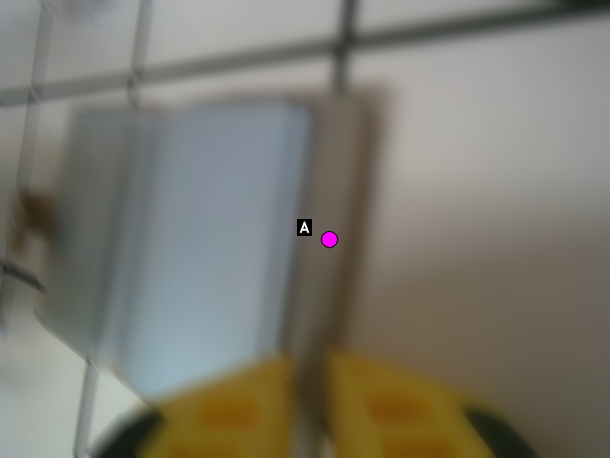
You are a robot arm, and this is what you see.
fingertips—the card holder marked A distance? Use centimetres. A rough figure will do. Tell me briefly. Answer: About 3 centimetres from the card holder marked A.
